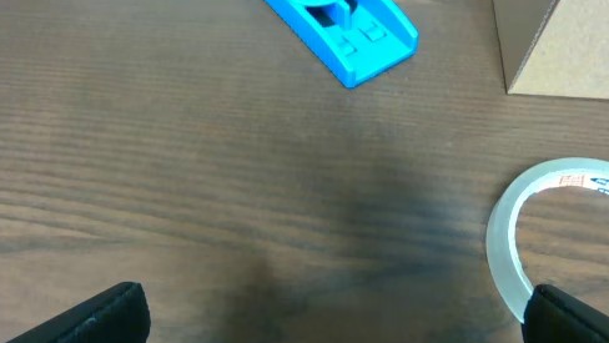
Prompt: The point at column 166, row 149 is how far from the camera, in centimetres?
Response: 22.6 centimetres

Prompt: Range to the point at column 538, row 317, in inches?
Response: 3.4 inches

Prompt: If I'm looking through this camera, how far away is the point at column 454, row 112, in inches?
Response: 8.7 inches

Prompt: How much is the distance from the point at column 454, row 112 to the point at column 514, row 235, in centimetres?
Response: 7.8 centimetres

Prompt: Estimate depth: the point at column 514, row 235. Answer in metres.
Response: 0.172 metres

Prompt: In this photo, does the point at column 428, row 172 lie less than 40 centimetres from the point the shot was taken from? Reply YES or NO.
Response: YES

